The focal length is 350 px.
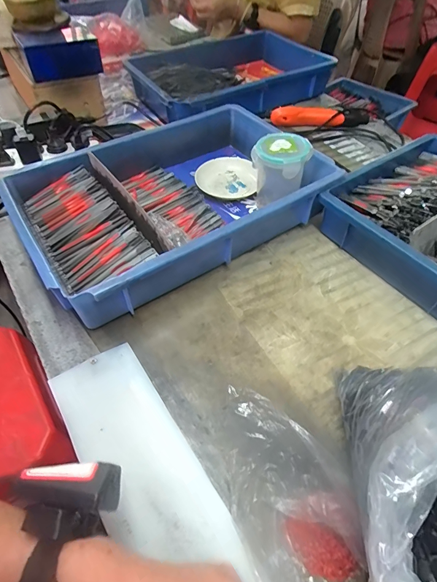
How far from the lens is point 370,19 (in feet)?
5.701

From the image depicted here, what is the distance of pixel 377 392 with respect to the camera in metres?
0.312

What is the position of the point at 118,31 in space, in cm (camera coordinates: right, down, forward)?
(-28.6, -74.2, 98.8)

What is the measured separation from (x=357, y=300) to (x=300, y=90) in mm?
576

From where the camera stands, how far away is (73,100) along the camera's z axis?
0.667m

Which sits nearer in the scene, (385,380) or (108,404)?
(385,380)

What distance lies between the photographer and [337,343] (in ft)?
1.397

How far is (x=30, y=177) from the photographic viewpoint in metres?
0.507

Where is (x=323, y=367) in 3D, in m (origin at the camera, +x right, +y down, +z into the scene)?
(0.123, 0.090, 0.404)

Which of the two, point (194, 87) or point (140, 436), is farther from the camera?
point (194, 87)

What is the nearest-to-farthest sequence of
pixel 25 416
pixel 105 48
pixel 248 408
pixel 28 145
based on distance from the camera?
pixel 248 408 → pixel 25 416 → pixel 28 145 → pixel 105 48

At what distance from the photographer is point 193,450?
0.341 metres

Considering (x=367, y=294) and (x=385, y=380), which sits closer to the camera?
(x=385, y=380)

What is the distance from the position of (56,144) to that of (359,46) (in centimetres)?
191.9

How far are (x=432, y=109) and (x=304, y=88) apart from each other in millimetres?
1371

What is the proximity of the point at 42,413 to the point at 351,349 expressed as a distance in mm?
468

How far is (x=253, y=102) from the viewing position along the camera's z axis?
2.444 feet

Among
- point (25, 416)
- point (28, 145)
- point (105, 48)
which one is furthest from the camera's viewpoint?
point (105, 48)

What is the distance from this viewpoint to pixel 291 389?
0.386 m

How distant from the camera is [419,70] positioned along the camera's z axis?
1.639m

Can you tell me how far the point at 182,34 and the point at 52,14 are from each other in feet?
1.565

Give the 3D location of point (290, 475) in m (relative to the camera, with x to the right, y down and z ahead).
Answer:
(0.065, 0.165, 0.310)

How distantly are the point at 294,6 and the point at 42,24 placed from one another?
718mm
